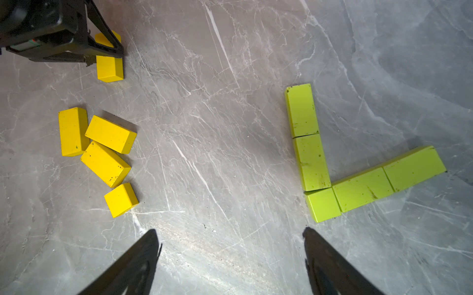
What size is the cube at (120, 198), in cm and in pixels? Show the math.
Physical size: about 3.2 cm
Endpoints: (115, 188), (126, 211)
Size in the image = sqrt((126 - 115)^2 + (211 - 188)^2) = 25 px
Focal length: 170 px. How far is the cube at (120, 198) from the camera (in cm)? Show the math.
Distance = focal length * physical size / size in the image = 170 * 3.2 / 25 = 21.8 cm
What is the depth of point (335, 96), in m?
0.22
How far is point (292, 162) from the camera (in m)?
0.21
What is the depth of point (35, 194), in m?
0.24
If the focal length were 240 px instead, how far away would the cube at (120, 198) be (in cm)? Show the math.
Distance = focal length * physical size / size in the image = 240 * 3.2 / 25 = 30.7 cm
